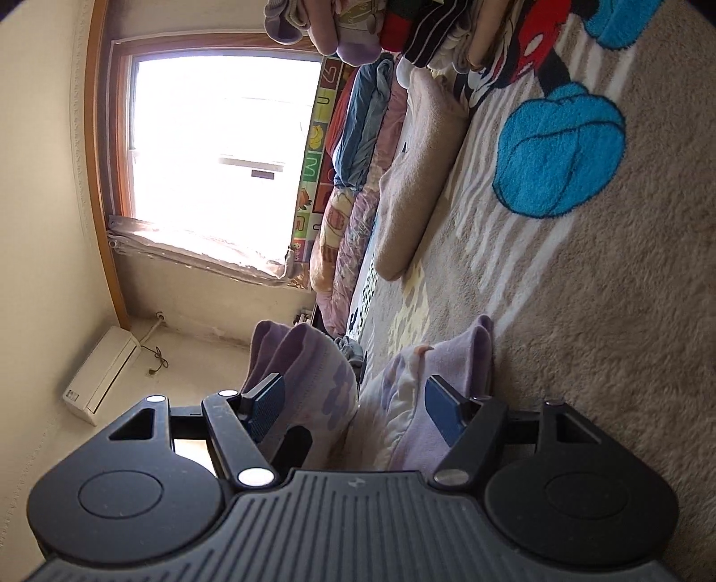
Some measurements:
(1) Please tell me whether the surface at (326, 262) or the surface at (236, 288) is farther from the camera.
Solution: Between the surface at (326, 262) and the surface at (236, 288), the more distant from the lens is the surface at (236, 288).
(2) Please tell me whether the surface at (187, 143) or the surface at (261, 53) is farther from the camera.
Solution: Between the surface at (187, 143) and the surface at (261, 53), the more distant from the lens is the surface at (187, 143).
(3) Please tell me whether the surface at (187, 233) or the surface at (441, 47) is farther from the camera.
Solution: Between the surface at (187, 233) and the surface at (441, 47), the more distant from the lens is the surface at (187, 233).
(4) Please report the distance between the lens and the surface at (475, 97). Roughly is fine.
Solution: In this image, the depth of the surface at (475, 97) is roughly 25 centimeters.
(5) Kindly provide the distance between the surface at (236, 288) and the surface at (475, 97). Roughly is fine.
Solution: A string stretched from the surface at (236, 288) to the surface at (475, 97) would measure 217 centimeters.
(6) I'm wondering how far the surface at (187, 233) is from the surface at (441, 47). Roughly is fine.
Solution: distance from the surface at (441, 47) to the surface at (187, 233) is roughly 205 centimeters
